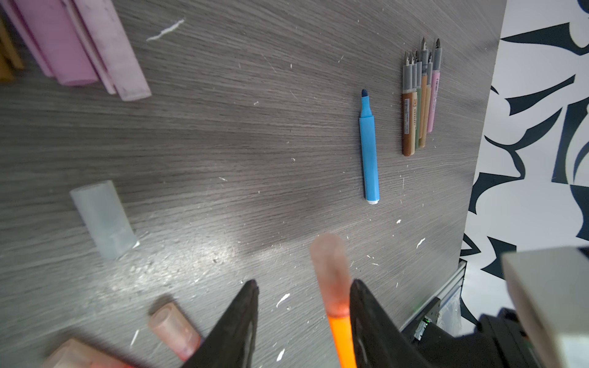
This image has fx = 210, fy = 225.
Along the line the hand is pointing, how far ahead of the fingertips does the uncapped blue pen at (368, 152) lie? 0.151 m
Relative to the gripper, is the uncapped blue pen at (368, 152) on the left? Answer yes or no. No
